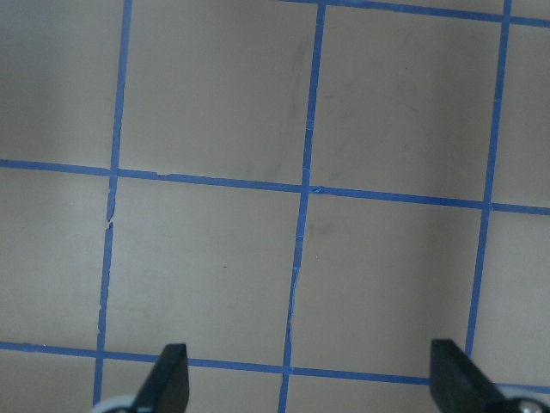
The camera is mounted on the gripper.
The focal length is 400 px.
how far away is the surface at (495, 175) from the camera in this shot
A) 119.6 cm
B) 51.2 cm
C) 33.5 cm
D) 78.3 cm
B)
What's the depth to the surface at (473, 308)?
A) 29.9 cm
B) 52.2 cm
B)
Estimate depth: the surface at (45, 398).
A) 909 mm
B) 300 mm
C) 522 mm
C)
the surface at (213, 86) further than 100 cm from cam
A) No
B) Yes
A)
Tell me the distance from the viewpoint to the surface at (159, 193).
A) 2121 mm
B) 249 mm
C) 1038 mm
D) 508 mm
D)
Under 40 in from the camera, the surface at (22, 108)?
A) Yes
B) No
A)
